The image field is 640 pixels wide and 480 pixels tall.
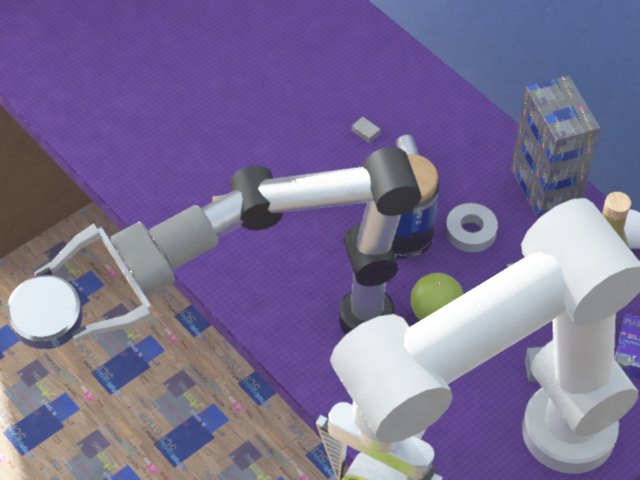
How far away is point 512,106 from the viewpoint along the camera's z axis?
9.047 feet

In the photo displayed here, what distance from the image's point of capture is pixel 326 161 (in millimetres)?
2101

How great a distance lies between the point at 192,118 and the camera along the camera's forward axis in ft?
7.040

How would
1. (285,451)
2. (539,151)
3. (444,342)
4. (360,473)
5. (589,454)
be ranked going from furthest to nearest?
(285,451)
(539,151)
(589,454)
(360,473)
(444,342)

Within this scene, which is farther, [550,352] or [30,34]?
[30,34]

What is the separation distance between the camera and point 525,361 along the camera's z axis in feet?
6.243

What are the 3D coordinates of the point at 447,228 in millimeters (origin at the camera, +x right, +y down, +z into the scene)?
(175, -16, 2012)

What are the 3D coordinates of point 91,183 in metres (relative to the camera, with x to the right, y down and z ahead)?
(-0.324, -0.080, 2.073)

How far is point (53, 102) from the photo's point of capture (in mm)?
2162

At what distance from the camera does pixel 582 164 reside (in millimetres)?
1966

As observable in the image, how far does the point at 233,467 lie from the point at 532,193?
3.027 feet

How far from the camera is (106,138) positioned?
2.122 metres

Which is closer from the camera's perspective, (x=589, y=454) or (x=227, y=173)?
(x=589, y=454)

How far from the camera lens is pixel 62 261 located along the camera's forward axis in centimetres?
176.4

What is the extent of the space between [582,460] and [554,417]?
0.214ft

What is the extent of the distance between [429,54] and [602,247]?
2.723 ft

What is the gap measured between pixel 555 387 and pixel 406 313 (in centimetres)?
29.1
